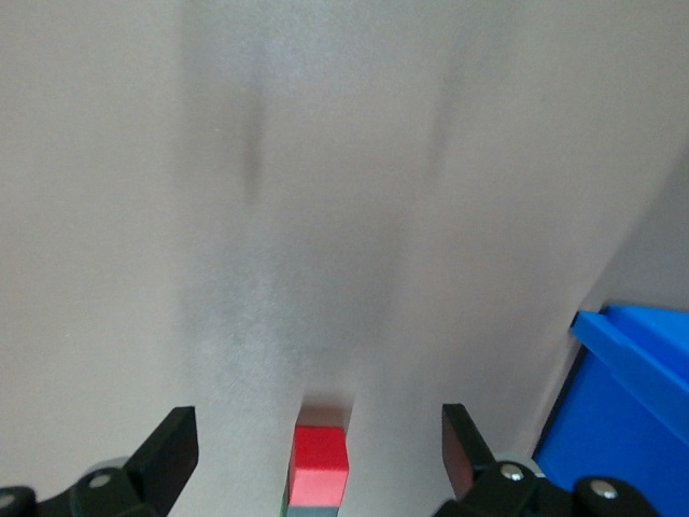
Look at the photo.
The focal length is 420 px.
From the viewpoint of this photo, the spot at pixel column 125, row 240 is 229 mm away.
The depth of the red cube located at column 321, row 464 is 264 mm.
The spot at pixel column 284, row 371 has a depth from the camera of 273 mm.
